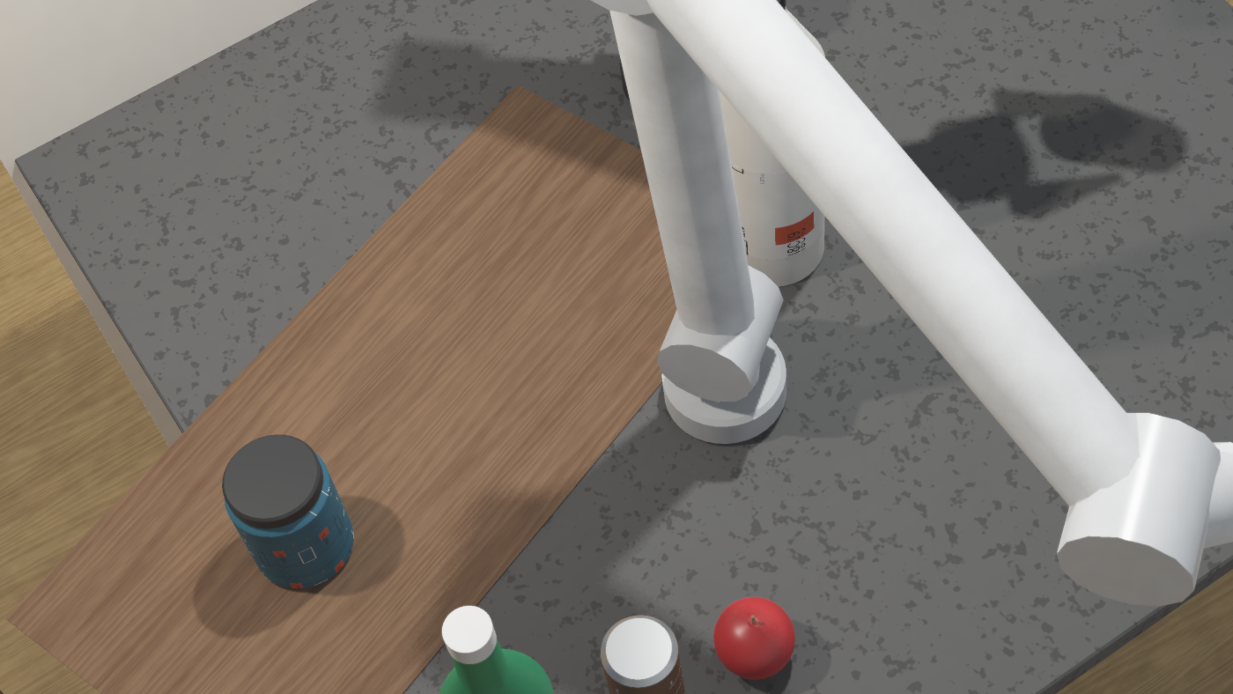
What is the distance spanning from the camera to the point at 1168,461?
3.394 ft

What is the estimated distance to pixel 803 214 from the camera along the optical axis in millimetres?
1500

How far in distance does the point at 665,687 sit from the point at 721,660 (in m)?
0.110

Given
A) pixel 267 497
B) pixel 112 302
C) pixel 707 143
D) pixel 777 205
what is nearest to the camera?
pixel 707 143

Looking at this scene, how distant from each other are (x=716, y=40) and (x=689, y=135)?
15.3cm

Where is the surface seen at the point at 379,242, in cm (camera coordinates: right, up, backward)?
(-20.9, 9.2, -163.7)

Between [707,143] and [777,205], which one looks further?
[777,205]

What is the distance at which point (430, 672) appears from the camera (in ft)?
4.630

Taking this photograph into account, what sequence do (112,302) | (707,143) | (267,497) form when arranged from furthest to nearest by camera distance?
(112,302)
(267,497)
(707,143)

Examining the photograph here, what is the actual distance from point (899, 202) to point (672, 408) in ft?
1.557

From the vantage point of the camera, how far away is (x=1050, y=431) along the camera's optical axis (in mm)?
1041

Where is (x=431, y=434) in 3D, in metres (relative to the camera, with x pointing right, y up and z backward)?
(-0.152, -0.072, -1.524)

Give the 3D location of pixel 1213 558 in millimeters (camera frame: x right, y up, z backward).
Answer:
(451, -160, -1404)

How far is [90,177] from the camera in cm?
171.0

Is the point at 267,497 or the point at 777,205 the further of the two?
the point at 777,205

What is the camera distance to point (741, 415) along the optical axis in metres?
1.467

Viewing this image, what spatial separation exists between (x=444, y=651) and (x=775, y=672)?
0.255 m

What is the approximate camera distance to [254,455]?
1.395m

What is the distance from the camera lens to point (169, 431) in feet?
7.048

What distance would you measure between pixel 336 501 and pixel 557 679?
0.709 ft

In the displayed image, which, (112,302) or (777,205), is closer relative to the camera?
(777,205)

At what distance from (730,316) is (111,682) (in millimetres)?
553

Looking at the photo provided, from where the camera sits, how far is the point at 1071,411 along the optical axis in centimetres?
103.7
